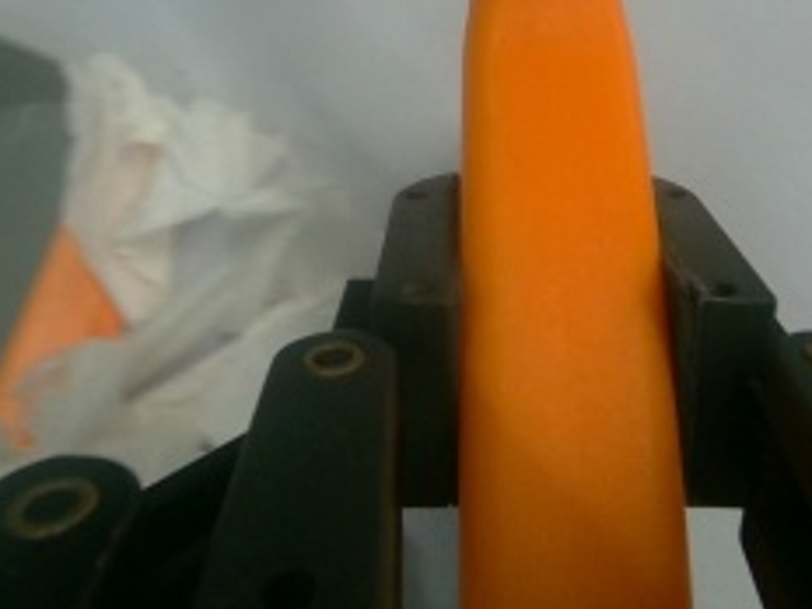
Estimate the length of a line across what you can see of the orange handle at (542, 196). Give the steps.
Actual span ≈ 2.2 cm
Opposite edges: (464, 199), (649, 193)
Apparent span = √((649 − 464)² + (199 − 193)²) = 185 px
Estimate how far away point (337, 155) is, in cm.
17.3
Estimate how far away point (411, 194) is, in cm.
11.0
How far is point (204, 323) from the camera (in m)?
0.153
